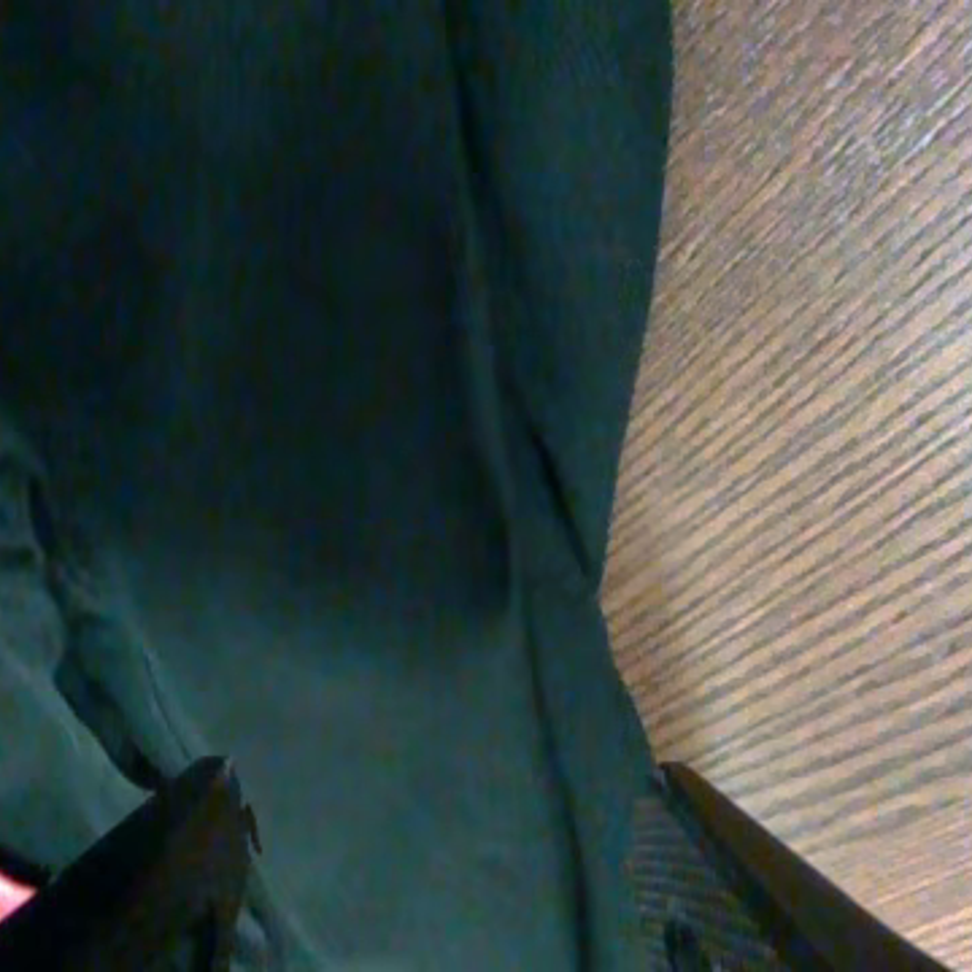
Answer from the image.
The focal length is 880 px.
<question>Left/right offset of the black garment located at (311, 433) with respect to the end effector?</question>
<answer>left 0.019 meters</answer>
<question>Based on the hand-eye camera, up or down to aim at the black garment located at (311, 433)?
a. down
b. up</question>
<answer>b</answer>
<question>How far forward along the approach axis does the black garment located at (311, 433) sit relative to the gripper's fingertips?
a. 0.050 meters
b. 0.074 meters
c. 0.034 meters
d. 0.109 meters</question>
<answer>a</answer>
